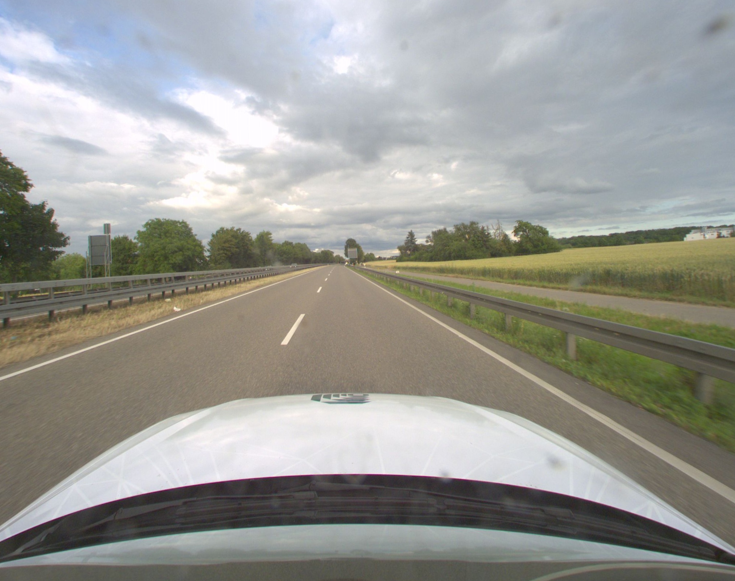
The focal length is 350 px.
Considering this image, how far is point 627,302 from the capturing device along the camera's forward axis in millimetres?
12744

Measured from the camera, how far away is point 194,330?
7.89 m

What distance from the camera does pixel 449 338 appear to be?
7129mm

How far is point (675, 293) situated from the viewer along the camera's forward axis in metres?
13.3

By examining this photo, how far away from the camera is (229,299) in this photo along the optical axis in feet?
48.7

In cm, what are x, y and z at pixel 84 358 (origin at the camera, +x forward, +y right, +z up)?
(552, -468, -111)

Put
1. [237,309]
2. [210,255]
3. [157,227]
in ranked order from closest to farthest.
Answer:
[237,309] < [157,227] < [210,255]

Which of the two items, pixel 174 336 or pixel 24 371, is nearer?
pixel 24 371

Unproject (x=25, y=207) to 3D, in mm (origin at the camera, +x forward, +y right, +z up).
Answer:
(20037, -21700, 5136)

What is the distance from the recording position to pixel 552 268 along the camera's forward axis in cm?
2166

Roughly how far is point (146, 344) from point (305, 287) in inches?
602

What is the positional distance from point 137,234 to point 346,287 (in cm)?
4924

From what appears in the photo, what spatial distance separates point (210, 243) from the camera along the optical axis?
201ft

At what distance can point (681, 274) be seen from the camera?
13.8m

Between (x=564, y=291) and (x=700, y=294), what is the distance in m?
5.25

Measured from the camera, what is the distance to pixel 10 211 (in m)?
17.9

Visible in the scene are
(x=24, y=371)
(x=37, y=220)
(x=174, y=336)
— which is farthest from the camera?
(x=37, y=220)

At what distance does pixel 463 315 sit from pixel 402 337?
3.40 meters

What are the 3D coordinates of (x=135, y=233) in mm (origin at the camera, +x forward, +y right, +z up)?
(54403, -38535, 9204)

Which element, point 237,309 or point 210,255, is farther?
point 210,255

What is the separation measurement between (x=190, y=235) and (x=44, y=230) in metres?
40.7

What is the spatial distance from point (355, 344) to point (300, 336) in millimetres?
1344

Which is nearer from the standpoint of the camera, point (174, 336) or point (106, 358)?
point (106, 358)
